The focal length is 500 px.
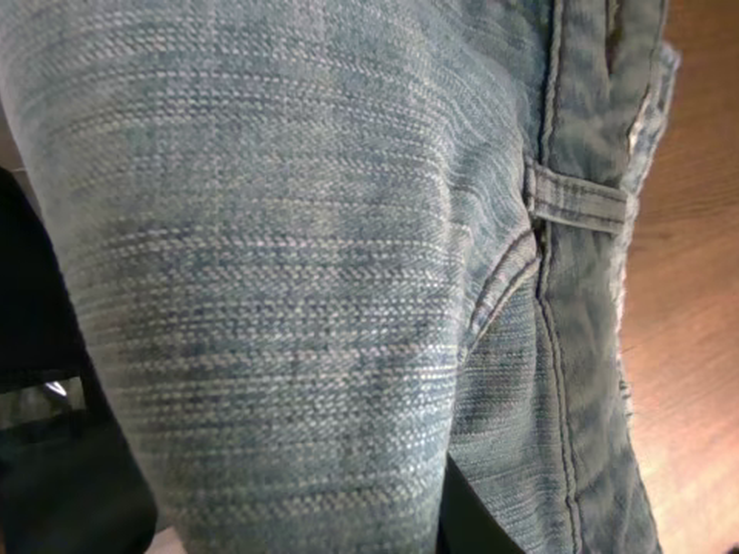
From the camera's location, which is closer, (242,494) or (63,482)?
(242,494)

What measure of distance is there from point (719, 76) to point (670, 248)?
0.165 meters

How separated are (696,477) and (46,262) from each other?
0.523m

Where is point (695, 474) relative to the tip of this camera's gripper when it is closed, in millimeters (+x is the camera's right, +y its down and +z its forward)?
(293, 143, 350)

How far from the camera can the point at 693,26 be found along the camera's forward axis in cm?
42.5

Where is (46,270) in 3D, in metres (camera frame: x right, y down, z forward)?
(-0.117, -0.002, 0.179)

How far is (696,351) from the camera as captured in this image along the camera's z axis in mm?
441

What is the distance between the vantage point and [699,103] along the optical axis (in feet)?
1.415

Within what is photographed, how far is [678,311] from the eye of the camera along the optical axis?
1.406 ft

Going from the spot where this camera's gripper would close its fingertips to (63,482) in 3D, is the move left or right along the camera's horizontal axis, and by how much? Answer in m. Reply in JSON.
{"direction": "left", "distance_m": 0.118}

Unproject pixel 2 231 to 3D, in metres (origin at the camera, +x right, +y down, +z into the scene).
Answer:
(-0.129, -0.016, 0.173)

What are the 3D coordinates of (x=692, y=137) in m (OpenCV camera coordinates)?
(0.277, -0.120, 0.429)

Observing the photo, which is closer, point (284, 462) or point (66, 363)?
point (284, 462)

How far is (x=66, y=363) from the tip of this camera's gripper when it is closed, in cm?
14.1

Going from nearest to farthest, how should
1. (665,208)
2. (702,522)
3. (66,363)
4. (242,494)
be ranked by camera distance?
(242,494)
(66,363)
(665,208)
(702,522)

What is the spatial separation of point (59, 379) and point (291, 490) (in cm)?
16.2

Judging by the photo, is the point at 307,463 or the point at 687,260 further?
the point at 687,260

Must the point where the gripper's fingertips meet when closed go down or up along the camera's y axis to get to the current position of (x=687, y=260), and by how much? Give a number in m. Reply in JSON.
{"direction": "up", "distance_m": 0.048}

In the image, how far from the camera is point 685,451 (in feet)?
1.441

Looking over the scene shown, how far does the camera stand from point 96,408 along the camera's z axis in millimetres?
188

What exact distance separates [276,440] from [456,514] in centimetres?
2.4

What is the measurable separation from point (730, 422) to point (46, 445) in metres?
0.541

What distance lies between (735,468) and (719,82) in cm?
35.6

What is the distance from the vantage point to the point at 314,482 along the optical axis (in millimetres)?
62

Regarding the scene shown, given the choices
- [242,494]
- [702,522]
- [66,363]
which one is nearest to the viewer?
[242,494]

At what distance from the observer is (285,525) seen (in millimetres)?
61

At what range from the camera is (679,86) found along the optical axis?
0.420 metres
